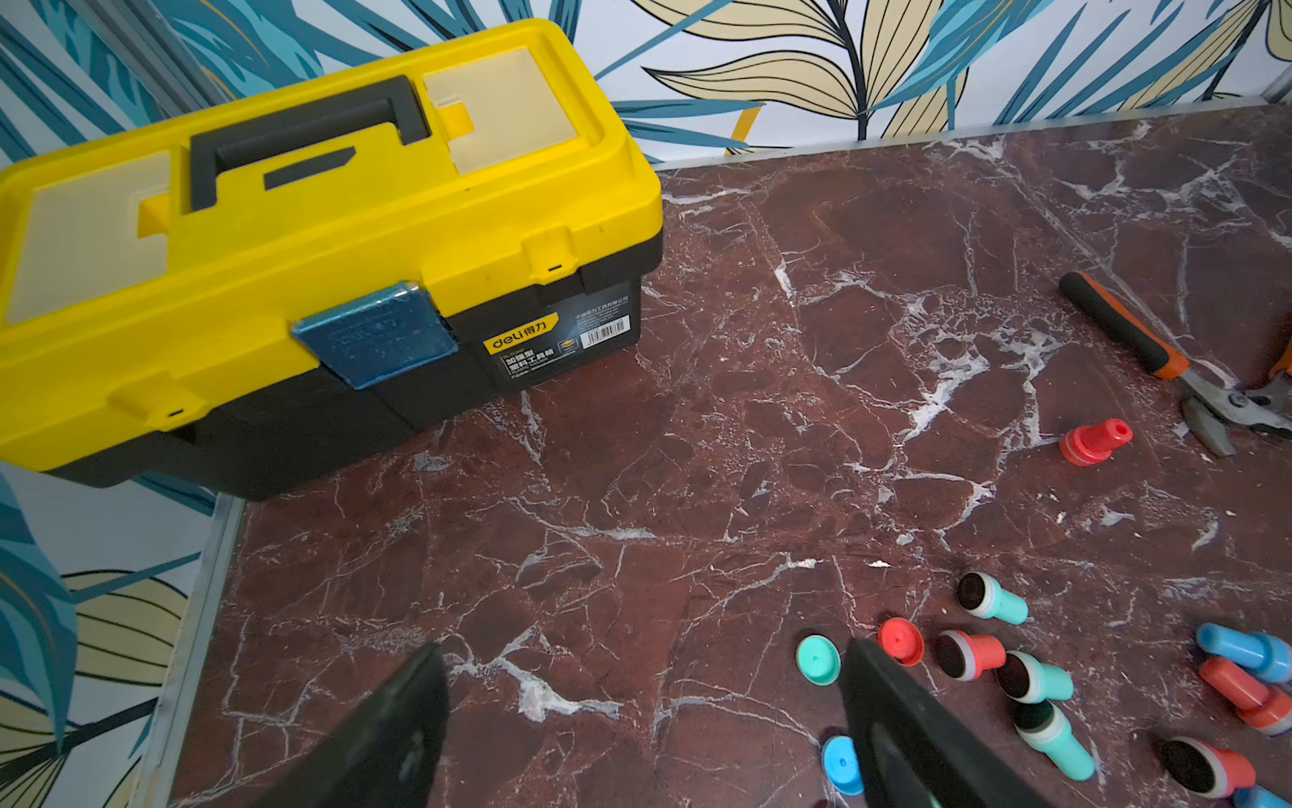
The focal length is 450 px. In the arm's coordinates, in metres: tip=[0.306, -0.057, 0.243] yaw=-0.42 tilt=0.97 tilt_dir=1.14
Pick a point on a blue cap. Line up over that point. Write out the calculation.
Blue cap: pixel (842, 764)
Where the gripper would land: (639, 665)
Gap right in the image ≈ 0.123 m
Gap up in the image ≈ -0.049 m
Image right, in the arm's axes = (cos(yaw), sin(yaw)) = (cos(-0.42), sin(-0.42)) = (0.913, -0.408)
Image up, in the arm's axes = (-sin(yaw), cos(yaw)) = (0.408, 0.913)
Move = gap right × image right + gap up × image up = 0.123 × (0.913, -0.408) + (-0.049) × (0.408, 0.913) = (0.092, -0.095) m
Target = tip + move = (0.306, -0.057) + (0.092, -0.095) = (0.398, -0.152) m
Distance to move = √(0.092² + (-0.095)²) = 0.132 m
Lined up already (within 0.02 m)? 0.132 ≥ 0.02, so no
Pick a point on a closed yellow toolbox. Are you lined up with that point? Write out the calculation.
Closed yellow toolbox: pixel (315, 231)
Where the gripper would land: (639, 665)
Gap right in the image ≈ -0.162 m
Gap up in the image ≈ 0.177 m
Image right, in the arm's axes = (cos(yaw), sin(yaw)) = (cos(-0.42), sin(-0.42)) = (0.913, -0.408)
Image up, in the arm's axes = (-sin(yaw), cos(yaw)) = (0.408, 0.913)
Move = gap right × image right + gap up × image up = -0.162 × (0.913, -0.408) + 0.177 × (0.408, 0.913) = (-0.076, 0.228) m
Target = tip + move = (0.306, -0.057) + (-0.076, 0.228) = (0.230, 0.171) m
Distance to move = √((-0.076)² + 0.228²) = 0.240 m
Lined up (within 0.02 m)? 0.240 ≥ 0.02, so no
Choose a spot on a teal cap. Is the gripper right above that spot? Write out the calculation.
Teal cap: pixel (817, 658)
Where the gripper would land: (639, 665)
Gap right in the image ≈ 0.118 m
Gap up in the image ≈ 0.003 m
Image right, in the arm's axes = (cos(yaw), sin(yaw)) = (cos(-0.42), sin(-0.42)) = (0.913, -0.408)
Image up, in the arm's axes = (-sin(yaw), cos(yaw)) = (0.408, 0.913)
Move = gap right × image right + gap up × image up = 0.118 × (0.913, -0.408) + 0.003 × (0.408, 0.913) = (0.109, -0.045) m
Target = tip + move = (0.306, -0.057) + (0.109, -0.045) = (0.415, -0.102) m
Distance to move = √(0.109² + (-0.045)²) = 0.118 m
Lined up (within 0.02 m)? 0.118 ≥ 0.02, so no
